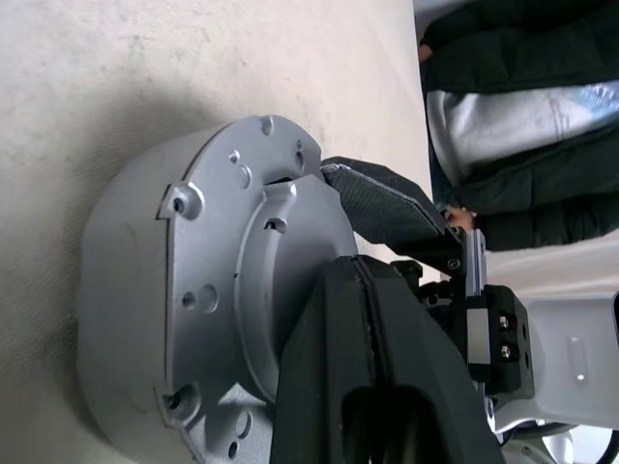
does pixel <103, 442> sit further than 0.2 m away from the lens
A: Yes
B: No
B
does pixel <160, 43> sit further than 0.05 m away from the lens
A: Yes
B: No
A
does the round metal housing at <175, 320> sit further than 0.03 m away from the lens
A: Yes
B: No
A
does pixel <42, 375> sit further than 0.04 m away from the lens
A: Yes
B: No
A
